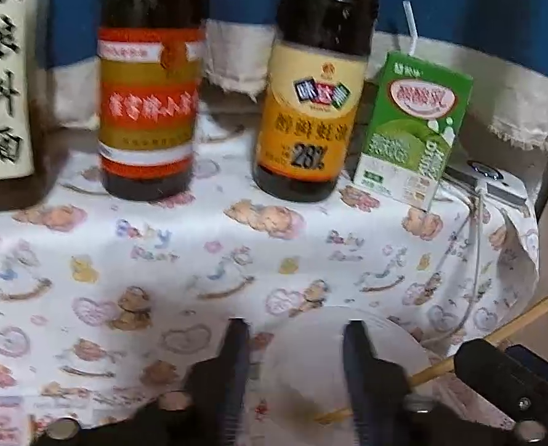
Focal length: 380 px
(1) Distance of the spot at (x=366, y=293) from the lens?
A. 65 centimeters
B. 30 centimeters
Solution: B.
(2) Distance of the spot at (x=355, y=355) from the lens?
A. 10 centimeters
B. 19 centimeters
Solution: A.
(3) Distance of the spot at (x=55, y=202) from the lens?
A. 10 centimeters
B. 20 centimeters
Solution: B.
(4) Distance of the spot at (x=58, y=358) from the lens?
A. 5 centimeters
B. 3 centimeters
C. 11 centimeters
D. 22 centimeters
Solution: D.
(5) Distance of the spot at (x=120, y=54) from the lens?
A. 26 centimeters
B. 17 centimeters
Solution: B.
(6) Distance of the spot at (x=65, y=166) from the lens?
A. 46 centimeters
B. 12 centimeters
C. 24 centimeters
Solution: C.
